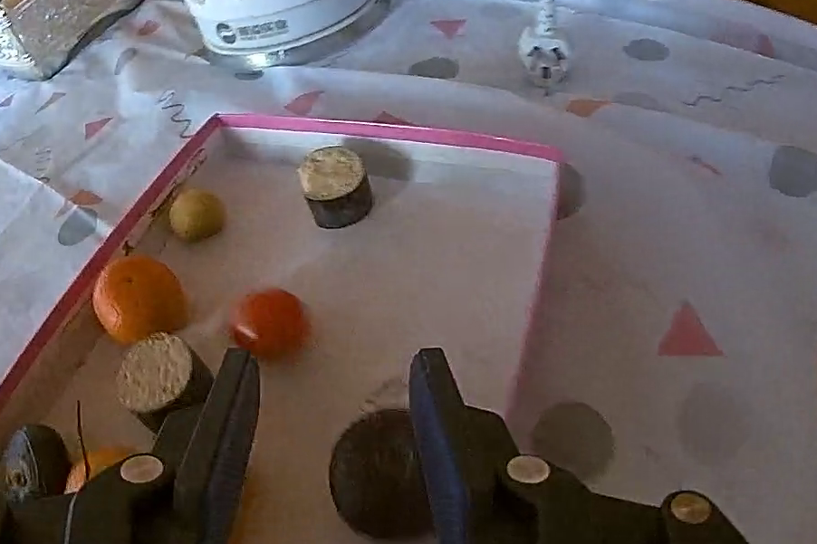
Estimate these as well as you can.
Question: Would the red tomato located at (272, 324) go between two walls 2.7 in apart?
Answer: Yes.

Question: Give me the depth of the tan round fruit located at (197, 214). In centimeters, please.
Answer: Looks like 26.1 cm.

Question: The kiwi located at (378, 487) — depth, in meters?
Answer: 0.150 m, roughly.

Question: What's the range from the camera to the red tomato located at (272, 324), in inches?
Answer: 8.2 in.

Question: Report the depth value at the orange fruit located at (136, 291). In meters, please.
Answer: Its depth is about 0.217 m.

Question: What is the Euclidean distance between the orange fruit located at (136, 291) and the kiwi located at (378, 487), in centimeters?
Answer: About 12.5 cm, straight-line.

